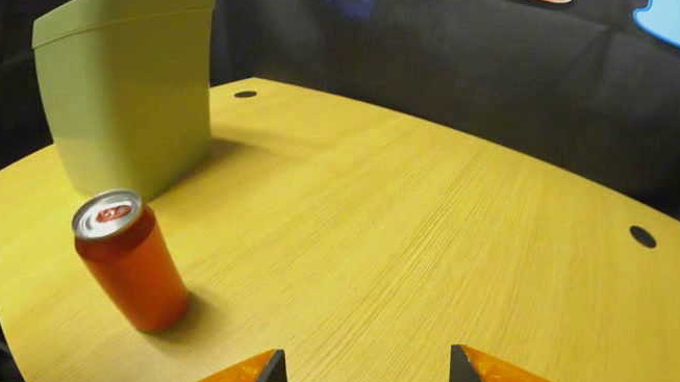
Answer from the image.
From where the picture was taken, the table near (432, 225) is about 14.6 in away.
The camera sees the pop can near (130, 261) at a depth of 7.3 in.
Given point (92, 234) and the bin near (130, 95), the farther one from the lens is the bin near (130, 95).
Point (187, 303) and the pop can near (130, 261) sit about 3.5 in from each other.
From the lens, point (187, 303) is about 9.9 in away.
